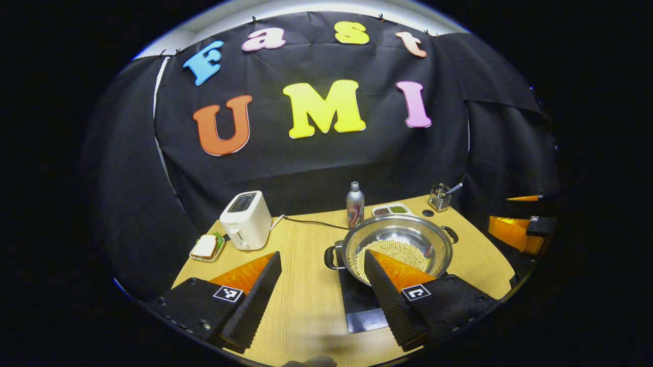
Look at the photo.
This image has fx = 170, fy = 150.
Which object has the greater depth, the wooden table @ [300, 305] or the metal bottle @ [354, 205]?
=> metal bottle
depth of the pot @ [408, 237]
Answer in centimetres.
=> 36.3
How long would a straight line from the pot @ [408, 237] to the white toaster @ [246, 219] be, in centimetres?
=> 43.7
